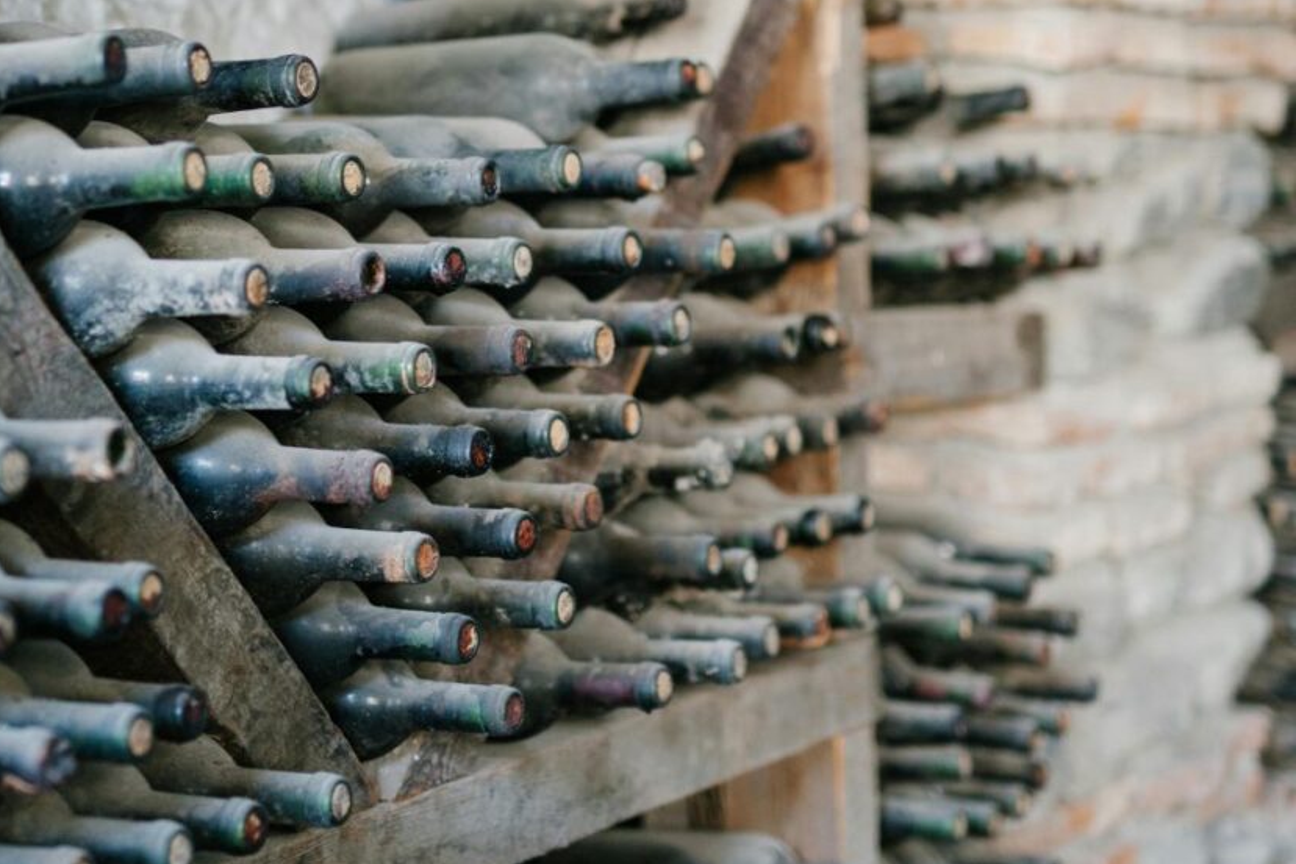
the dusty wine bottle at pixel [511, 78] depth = 1.82 meters
